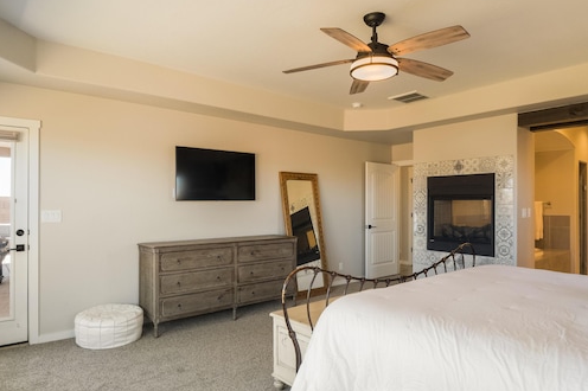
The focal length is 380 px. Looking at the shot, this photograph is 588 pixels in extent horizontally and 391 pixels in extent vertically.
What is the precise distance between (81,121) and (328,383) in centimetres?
352

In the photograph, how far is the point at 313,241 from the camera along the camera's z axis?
5.67 metres

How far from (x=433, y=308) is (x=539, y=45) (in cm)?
289

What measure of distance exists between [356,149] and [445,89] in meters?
2.01

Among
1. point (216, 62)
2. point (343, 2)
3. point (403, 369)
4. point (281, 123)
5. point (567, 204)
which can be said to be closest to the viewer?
point (403, 369)

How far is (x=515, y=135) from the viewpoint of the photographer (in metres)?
4.72

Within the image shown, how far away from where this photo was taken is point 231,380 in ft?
9.30

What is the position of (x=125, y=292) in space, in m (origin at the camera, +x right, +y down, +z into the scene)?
(-1.82, 1.04, 4.09)

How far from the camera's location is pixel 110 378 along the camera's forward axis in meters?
2.86

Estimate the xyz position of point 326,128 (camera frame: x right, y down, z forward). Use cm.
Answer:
(46, -96, 552)

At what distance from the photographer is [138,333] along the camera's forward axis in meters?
3.67

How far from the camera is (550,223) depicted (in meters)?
6.82

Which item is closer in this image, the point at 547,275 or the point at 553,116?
the point at 547,275

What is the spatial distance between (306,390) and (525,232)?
13.9ft

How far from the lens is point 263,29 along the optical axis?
3.09m

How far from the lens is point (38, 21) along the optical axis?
9.75 feet

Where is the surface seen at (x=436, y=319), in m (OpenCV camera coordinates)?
(0.61, 0.53, 1.63)

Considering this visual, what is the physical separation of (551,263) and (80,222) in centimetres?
663

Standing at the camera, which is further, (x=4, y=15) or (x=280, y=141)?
(x=280, y=141)

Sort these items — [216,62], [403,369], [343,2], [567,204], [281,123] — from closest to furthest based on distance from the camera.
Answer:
[403,369]
[343,2]
[216,62]
[281,123]
[567,204]

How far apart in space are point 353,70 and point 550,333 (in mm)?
2015

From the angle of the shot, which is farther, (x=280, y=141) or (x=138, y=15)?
(x=280, y=141)

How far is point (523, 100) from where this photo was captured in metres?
4.30
